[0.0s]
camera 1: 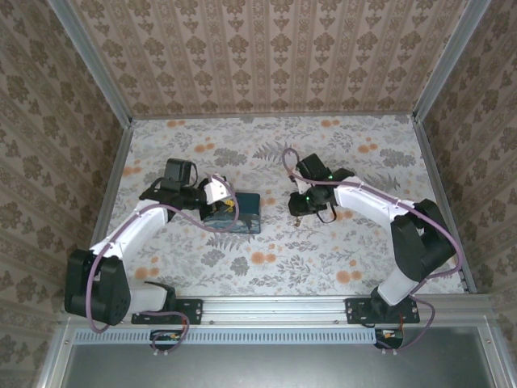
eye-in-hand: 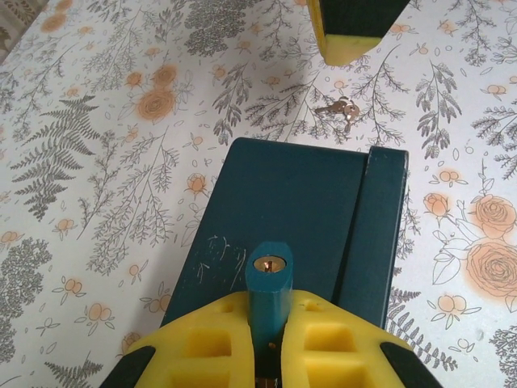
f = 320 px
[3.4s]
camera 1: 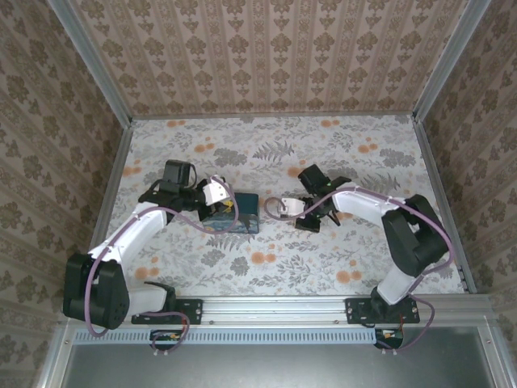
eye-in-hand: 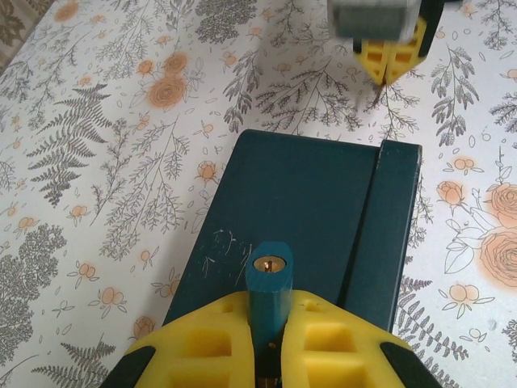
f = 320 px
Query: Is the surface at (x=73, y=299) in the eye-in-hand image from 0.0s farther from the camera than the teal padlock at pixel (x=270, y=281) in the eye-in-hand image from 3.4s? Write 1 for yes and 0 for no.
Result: 1
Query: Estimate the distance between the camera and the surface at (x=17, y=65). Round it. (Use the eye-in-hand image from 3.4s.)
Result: approximately 44 centimetres
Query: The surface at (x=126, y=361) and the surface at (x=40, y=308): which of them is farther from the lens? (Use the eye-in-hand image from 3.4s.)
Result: the surface at (x=40, y=308)
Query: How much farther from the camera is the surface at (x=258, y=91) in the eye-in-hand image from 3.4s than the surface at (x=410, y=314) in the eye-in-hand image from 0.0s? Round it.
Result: 11 centimetres
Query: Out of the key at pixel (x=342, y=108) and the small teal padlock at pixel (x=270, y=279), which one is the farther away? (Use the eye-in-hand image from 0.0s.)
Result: the key
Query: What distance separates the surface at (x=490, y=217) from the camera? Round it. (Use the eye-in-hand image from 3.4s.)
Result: approximately 22 centimetres
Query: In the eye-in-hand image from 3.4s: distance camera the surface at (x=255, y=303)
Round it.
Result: approximately 7 centimetres
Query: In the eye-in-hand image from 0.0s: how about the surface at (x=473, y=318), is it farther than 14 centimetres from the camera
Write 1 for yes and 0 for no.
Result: 1
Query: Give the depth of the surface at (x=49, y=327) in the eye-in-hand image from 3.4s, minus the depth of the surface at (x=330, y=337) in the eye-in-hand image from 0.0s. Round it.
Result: 19 centimetres
